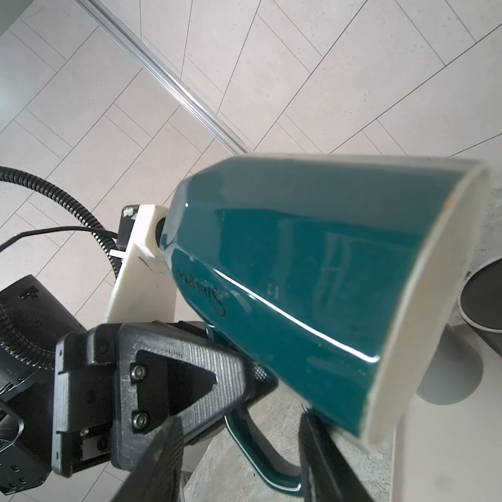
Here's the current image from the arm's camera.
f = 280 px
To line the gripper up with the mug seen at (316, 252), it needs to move 2.1 cm right.
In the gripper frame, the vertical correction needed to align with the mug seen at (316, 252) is 5.9 cm up.
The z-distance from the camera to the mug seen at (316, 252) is 7.1 cm.
